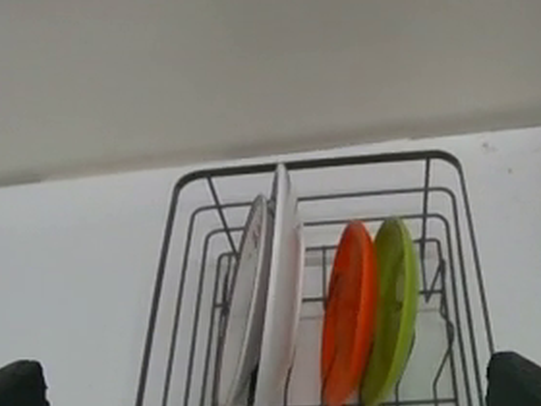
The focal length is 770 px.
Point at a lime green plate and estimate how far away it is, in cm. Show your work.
Pixel: (395, 306)
Opposite edges: (383, 401), (402, 220)
Span in the image = sqrt((402 - 383)^2 + (401 - 220)^2) = 182 px
True span: about 13.1 cm
Depth = focal length * true span / span in the image = 770 * 13.1 / 182 = 55.4 cm
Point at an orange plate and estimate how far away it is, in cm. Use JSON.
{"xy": [346, 314], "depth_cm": 55.9}
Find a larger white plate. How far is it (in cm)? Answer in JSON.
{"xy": [284, 277], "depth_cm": 50.7}
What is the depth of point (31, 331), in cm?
73.3
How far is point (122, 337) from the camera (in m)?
0.715
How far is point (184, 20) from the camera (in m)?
0.723
